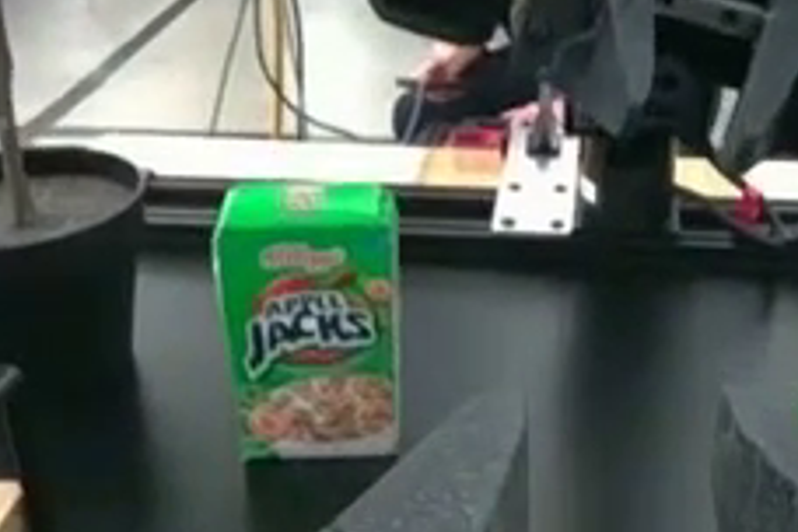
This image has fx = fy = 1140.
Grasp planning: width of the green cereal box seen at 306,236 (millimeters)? about 74 mm
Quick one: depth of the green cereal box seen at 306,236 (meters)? about 0.479 m
